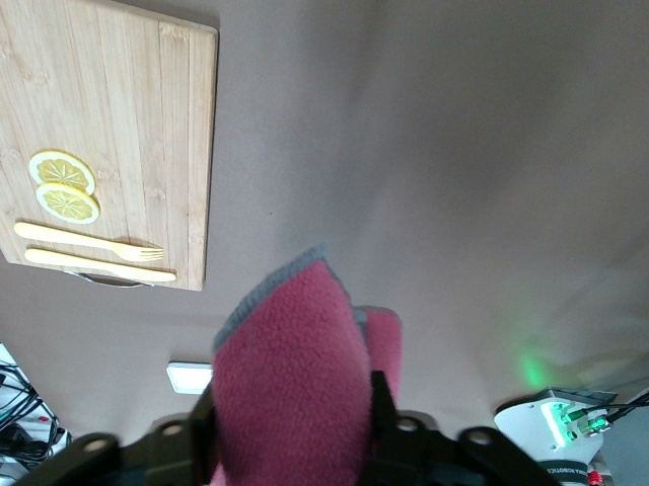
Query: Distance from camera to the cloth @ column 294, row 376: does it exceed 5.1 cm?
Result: yes
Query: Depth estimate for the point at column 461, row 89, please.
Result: 34.7 cm
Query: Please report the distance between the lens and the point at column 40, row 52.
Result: 31.1 cm
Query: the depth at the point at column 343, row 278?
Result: 53.0 cm
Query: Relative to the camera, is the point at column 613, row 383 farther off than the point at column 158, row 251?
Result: yes
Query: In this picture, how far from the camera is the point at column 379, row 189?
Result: 42.4 cm
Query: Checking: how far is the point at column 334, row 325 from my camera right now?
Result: 13.7 cm
